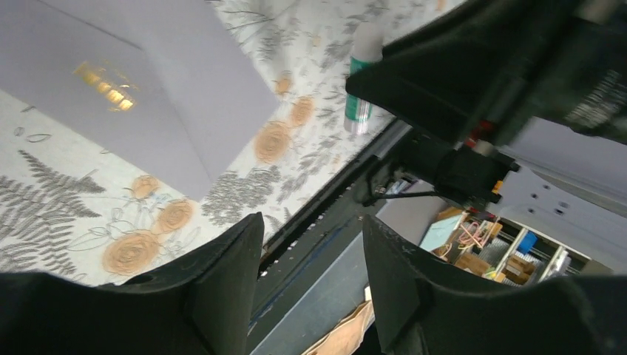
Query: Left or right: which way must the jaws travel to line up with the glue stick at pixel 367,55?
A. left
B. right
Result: B
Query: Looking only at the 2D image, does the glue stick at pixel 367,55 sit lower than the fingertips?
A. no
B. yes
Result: A
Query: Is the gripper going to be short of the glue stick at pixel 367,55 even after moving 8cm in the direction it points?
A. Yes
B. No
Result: A
